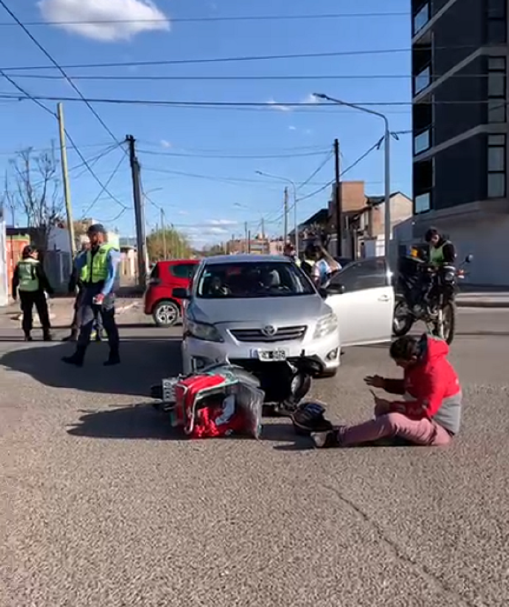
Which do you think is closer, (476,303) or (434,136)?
(476,303)

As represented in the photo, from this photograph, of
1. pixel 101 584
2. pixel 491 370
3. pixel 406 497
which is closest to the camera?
pixel 101 584

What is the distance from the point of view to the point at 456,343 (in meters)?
11.9

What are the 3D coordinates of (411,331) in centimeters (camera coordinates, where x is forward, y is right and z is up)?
(1370, 297, -52)

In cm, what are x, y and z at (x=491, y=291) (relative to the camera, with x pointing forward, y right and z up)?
(2697, 882, 44)

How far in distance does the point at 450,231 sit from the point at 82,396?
33.3 meters

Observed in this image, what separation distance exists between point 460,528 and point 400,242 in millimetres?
40254

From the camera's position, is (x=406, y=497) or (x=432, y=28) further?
(x=432, y=28)

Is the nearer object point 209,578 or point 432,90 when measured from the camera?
point 209,578

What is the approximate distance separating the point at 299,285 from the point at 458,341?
4375mm

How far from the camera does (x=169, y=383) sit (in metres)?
6.27

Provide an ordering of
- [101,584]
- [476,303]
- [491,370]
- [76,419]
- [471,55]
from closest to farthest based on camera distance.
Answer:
[101,584]
[76,419]
[491,370]
[476,303]
[471,55]

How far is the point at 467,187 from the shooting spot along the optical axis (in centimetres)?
3469

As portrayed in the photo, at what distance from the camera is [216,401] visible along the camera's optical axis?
600cm

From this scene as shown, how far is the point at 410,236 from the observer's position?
4456cm

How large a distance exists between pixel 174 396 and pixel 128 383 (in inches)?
104

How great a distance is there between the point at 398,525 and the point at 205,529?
1.11m

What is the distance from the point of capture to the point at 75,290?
12.2 m

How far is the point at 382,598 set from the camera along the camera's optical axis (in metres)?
3.27

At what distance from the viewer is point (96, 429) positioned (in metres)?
6.44

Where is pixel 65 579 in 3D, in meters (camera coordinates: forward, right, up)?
(3.51, -0.92, -1.34)

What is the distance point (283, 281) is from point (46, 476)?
4622mm

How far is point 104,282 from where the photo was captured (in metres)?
9.55
